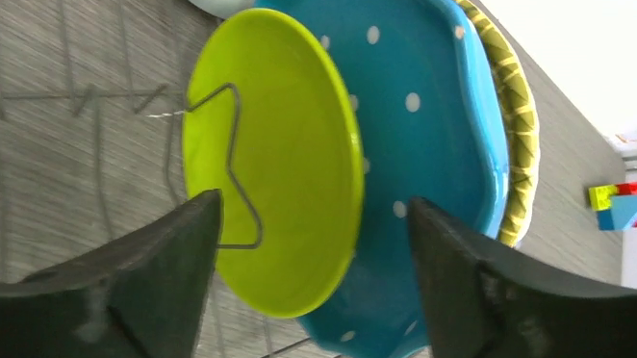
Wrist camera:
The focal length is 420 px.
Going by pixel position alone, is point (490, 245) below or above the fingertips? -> below
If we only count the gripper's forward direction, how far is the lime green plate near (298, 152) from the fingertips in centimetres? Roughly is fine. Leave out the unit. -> 4
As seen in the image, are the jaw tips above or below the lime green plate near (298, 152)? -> below
